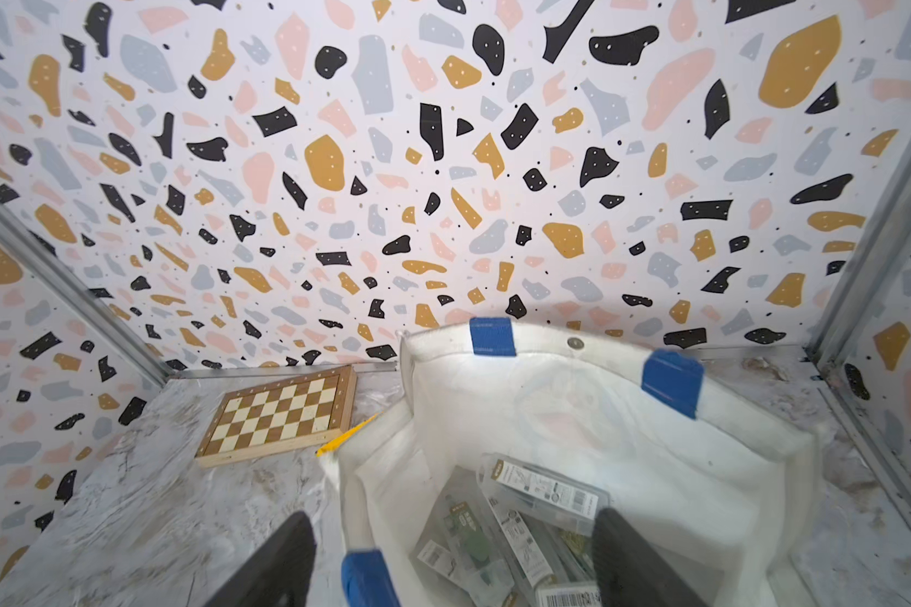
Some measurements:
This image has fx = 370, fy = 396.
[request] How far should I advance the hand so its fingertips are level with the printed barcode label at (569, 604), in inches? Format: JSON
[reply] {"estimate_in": 5.1}
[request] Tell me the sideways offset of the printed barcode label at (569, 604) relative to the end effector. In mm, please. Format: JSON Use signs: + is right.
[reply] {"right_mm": 104}
